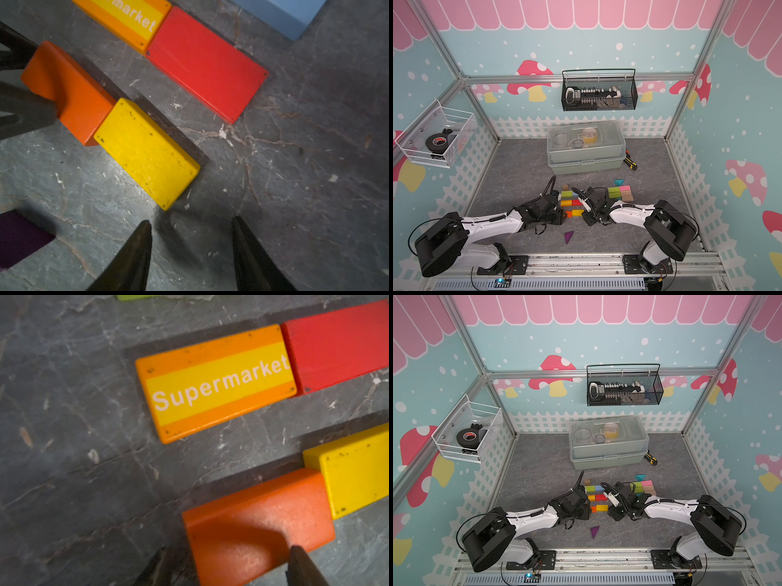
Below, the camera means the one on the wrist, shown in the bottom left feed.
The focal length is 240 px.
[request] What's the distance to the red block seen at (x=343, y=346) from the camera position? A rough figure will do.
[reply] 97 mm
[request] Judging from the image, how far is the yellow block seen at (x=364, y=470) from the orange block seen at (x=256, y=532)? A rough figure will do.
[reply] 59 mm
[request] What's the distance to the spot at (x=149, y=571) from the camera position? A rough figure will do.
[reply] 84 mm
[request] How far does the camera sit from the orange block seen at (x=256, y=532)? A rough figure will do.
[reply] 92 mm
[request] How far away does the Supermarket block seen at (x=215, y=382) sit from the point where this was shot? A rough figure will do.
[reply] 88 mm
